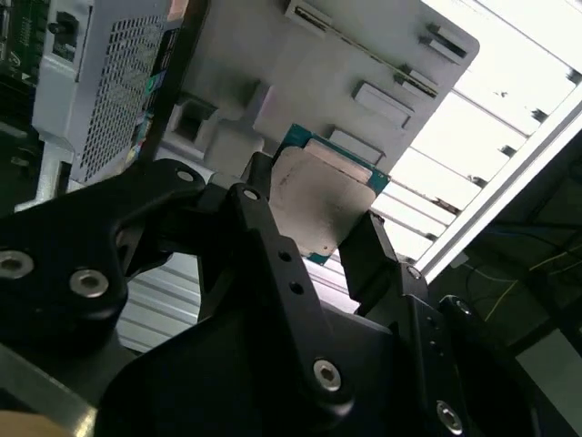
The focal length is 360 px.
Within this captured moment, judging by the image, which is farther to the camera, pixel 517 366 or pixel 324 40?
pixel 324 40

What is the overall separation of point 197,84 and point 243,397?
310 mm

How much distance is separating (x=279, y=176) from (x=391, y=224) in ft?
0.943

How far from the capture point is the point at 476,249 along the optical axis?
1.355 m

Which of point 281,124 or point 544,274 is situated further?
point 544,274

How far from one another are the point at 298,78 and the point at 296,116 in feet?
0.113

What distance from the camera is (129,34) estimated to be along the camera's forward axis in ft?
0.675

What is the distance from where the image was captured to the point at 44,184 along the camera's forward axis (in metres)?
0.216

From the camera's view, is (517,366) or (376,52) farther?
(376,52)

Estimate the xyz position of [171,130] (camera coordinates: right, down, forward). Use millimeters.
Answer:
(-102, -73, 310)

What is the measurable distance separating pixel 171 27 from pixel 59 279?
10.43 inches

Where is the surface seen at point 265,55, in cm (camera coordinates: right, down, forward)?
(-2.0, -13.8, 30.9)

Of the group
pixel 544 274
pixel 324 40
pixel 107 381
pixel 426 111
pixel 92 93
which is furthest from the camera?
pixel 544 274

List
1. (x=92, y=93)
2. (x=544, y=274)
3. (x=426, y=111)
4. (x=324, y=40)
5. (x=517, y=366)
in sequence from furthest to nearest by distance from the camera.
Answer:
1. (x=544, y=274)
2. (x=426, y=111)
3. (x=324, y=40)
4. (x=92, y=93)
5. (x=517, y=366)

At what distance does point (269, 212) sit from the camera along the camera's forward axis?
0.351ft

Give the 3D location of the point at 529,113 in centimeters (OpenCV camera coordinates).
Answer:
(22.5, -9.6, 33.4)

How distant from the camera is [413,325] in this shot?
9.1cm

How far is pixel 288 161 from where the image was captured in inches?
5.49

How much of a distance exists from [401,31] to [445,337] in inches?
11.00

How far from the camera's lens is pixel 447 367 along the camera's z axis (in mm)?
82

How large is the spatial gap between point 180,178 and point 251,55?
9.49 inches

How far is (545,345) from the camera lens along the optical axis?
1.596 m

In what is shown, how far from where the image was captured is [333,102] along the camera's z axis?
0.328m
